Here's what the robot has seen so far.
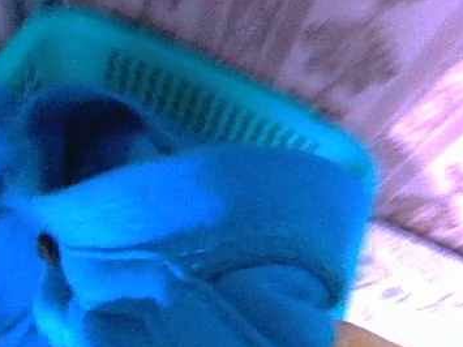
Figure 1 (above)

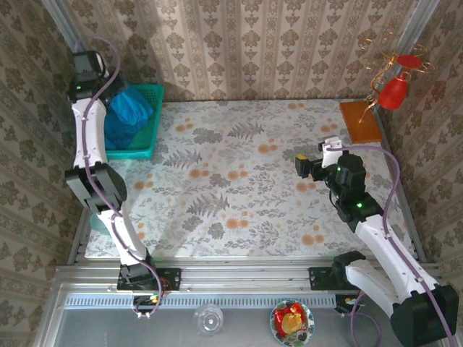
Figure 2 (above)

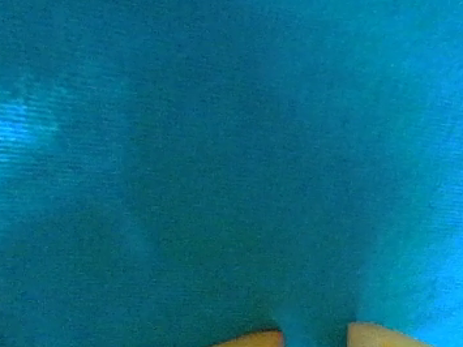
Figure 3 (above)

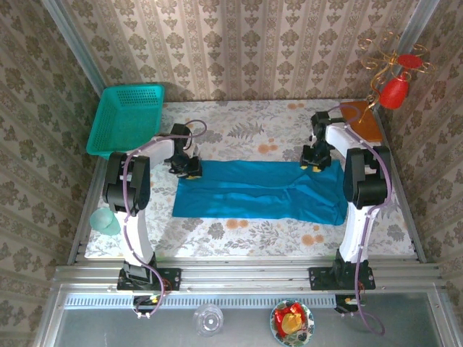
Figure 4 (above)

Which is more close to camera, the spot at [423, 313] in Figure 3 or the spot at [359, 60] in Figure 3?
the spot at [359, 60] in Figure 3

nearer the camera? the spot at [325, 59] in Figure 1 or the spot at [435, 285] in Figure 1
the spot at [325, 59] in Figure 1

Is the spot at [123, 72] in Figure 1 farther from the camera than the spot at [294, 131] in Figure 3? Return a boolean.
true

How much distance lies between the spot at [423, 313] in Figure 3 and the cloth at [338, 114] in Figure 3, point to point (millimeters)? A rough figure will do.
around 46 mm

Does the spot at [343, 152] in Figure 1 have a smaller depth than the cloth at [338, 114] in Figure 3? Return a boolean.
false

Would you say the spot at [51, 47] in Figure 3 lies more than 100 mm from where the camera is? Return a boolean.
false

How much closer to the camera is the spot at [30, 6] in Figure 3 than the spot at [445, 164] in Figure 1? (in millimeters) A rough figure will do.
321 mm

